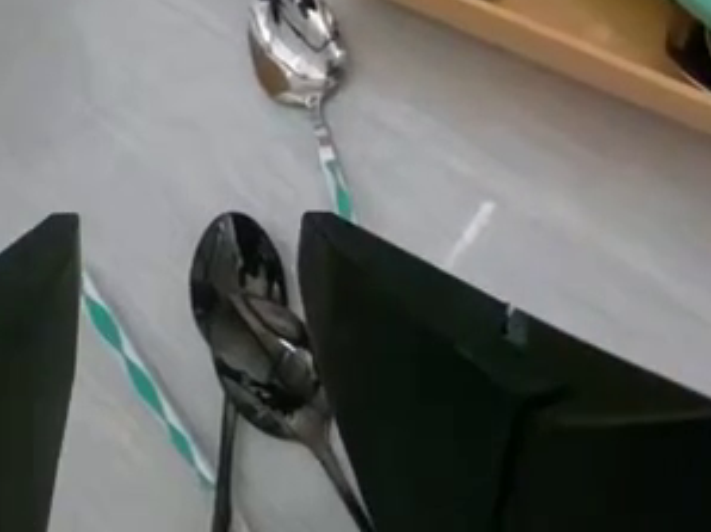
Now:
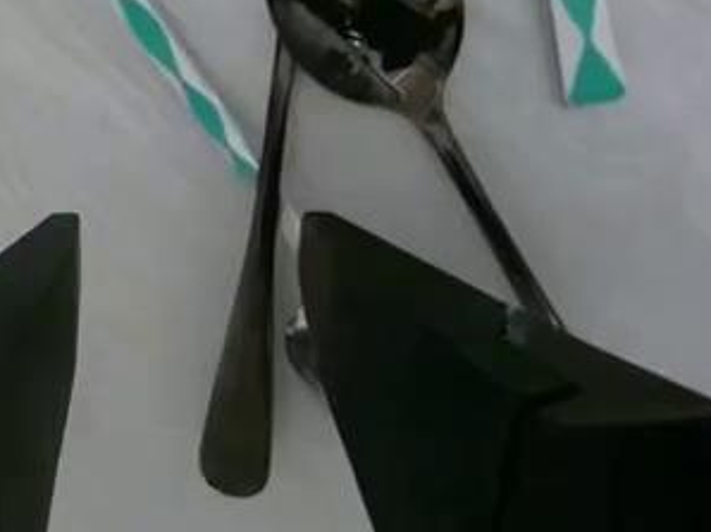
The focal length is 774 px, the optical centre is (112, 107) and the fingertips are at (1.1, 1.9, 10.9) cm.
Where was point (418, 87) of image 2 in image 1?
[309, 428]
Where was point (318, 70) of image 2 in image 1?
[247, 414]
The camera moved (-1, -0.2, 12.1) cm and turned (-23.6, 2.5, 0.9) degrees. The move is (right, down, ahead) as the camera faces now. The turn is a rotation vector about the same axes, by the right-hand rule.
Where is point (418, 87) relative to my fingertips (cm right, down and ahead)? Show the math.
Match in image 1: (309, 428)
Lens distortion: small
Corrected for the turn = (309, 428) rotated by (23.6, -2.5, -0.9) degrees = (262, 89)
Parallax in x = 262 - 418 = -156 px
Pixels from centre = 262 - 112 = 150 px
Depth = (focal length · move right - pixels from centre · move ahead) / parallax = (774 · (-1) - 150 · 12.1) / (-156) = (-774 - 1815) / (-156) = -2589 / (-156) = 16.6 cm
Right of the camera = (x - centre x) · depth / focal length = (418 - 112) · 16.6 / 774 = 6.6 cm
Down from the camera = (y - centre y) · depth / focal length = (87 - 107) · 16.6 / 774 = -0.4 cm
Offset = (right, down, depth) - fingertips = (6.6, -0.4, 16.6) - (1.1, 1.9, 10.9) = (5.5, -2.3, 5.7) cm
Between the fingers? no
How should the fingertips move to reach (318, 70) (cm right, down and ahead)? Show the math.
Match in image 1: (247, 414)
Lens distortion: small
Corrected for the turn = (247, 414) rotated by (23.6, -2.5, -0.9) degrees = (206, 78)
Parallax in x = 206 - 318 = -112 px
Pixels from centre = 206 - 112 = 94 px
Depth = (focal length · move right - pixels from centre · move ahead) / parallax = (774 · (-1) - 94 · 12.1) / (-112) = (-774 - 1137.4) / (-112) = -1911.4 / (-112) = 17.1 cm
Right of the camera = (x - centre x) · depth / focal length = (318 - 112) · 17.1 / 774 = 4.6 cm
Down from the camera = (y - centre y) · depth / focal length = (70 - 107) · 17.1 / 774 = -0.8 cm
Offset = (right, down, depth) - fingertips = (4.6, -0.8, 17.1) - (1.1, 1.9, 10.9) = (3.5, -2.7, 6.2) cm
Between the fingers? no
